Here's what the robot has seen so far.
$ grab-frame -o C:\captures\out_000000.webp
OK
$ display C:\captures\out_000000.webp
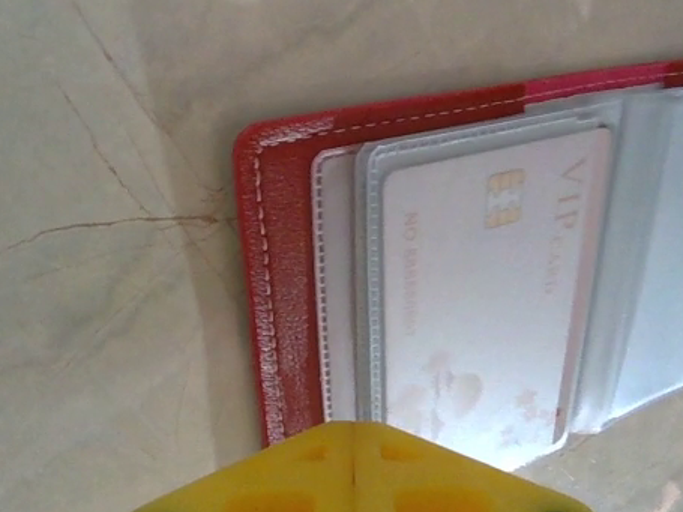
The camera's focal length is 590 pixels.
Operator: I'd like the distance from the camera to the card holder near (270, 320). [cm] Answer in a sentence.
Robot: From the lens, the card holder near (270, 320) is about 10.7 centimeters away.
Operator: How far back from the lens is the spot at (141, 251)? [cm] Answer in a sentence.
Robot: From the viewpoint of this photo, the spot at (141, 251) is 9.7 centimeters away.
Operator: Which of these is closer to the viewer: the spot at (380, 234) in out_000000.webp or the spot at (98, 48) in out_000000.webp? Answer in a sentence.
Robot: When the spot at (380, 234) in out_000000.webp and the spot at (98, 48) in out_000000.webp are compared by distance to the camera, the closer is the spot at (98, 48) in out_000000.webp.
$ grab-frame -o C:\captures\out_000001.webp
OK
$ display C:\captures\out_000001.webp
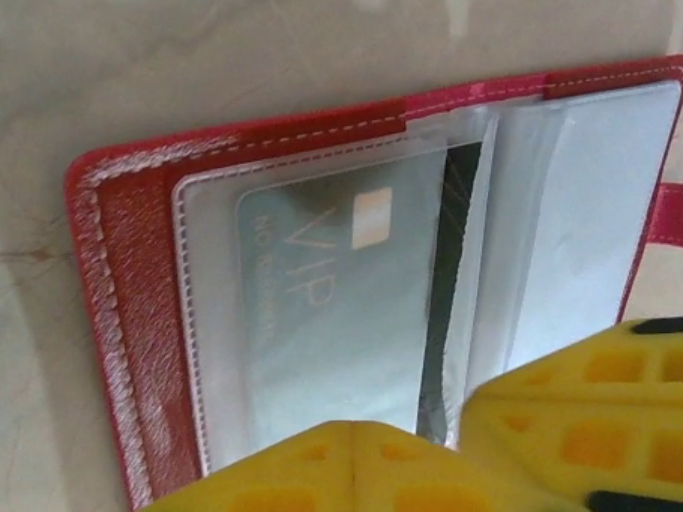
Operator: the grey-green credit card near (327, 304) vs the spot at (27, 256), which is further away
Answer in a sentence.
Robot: Out of the grey-green credit card near (327, 304) and the spot at (27, 256), the one further from the camera is the grey-green credit card near (327, 304).
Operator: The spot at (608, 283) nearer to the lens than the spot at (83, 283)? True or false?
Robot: False.
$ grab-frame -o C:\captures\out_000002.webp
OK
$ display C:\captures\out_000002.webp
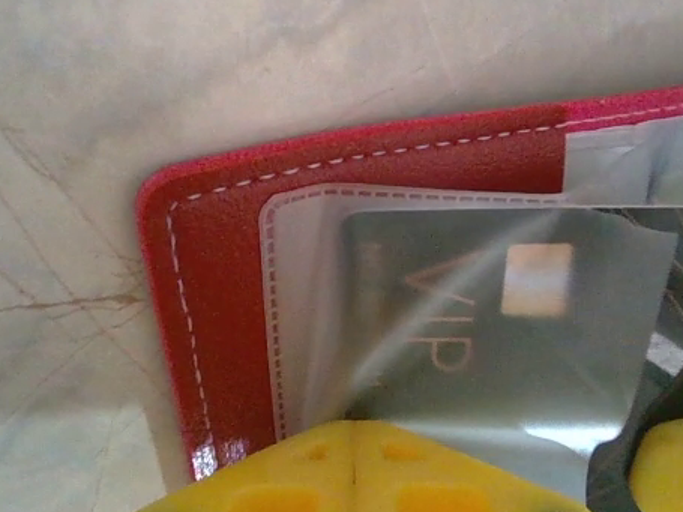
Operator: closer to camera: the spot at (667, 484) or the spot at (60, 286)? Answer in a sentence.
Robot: Comparing the spot at (667, 484) with the spot at (60, 286), the nearer to the camera is the spot at (60, 286).
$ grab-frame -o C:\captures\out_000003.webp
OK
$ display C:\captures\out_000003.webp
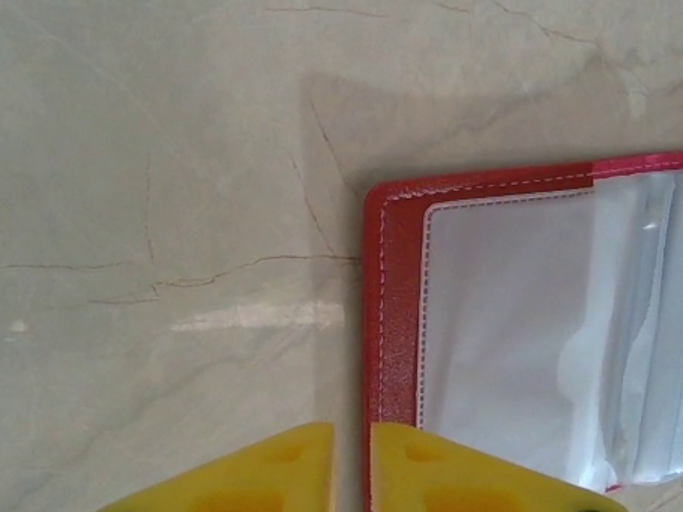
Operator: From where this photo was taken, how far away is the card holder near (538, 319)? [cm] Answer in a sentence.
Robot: The scene depth at the card holder near (538, 319) is 14.5 centimeters.
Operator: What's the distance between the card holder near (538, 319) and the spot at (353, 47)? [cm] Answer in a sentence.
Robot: The direct distance between the card holder near (538, 319) and the spot at (353, 47) works out to 7.9 centimeters.
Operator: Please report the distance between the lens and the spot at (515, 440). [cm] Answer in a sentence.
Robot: Relative to the camera, the spot at (515, 440) sits at a depth of 15.5 centimeters.
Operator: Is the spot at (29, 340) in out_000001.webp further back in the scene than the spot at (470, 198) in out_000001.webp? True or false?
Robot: False.
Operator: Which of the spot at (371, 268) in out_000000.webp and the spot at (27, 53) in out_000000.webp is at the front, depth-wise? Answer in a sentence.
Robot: In the comparison between the spot at (371, 268) in out_000000.webp and the spot at (27, 53) in out_000000.webp, the closer to the camera is the spot at (27, 53) in out_000000.webp.
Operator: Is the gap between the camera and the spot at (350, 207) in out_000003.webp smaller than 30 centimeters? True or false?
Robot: True.
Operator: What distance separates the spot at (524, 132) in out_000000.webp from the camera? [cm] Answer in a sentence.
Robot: From the lens, the spot at (524, 132) in out_000000.webp is about 11.1 centimeters away.
